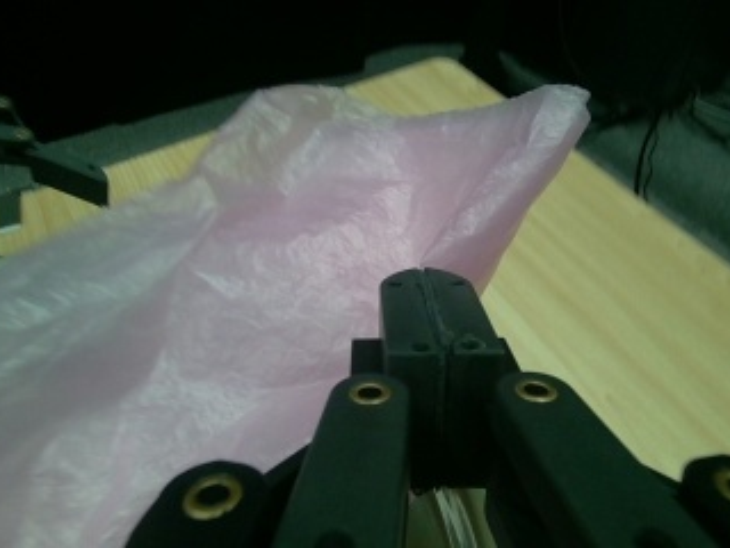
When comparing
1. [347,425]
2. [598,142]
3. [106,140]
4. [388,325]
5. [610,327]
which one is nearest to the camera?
[347,425]

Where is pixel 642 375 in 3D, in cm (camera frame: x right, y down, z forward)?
(19.9, 7.3, 34.8)

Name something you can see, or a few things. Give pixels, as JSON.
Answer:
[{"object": "liner", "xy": [242, 284]}]

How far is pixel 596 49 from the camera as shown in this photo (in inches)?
56.20

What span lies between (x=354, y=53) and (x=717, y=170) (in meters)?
1.158

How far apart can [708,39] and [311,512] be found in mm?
1815

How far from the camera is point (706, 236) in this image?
1.296m

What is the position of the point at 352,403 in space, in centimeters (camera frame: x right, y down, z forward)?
(-0.2, 1.7, 6.7)

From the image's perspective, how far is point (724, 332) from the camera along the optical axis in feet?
1.214

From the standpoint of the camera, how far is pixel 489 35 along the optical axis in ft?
4.988

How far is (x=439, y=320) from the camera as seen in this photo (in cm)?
8.9

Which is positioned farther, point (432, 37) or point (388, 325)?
point (432, 37)

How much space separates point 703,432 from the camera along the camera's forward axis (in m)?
0.322

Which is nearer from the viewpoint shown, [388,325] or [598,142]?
[388,325]

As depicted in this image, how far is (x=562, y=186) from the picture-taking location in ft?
1.540

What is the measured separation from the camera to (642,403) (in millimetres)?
335

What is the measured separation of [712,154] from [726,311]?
1436 mm

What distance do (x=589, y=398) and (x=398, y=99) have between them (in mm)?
376
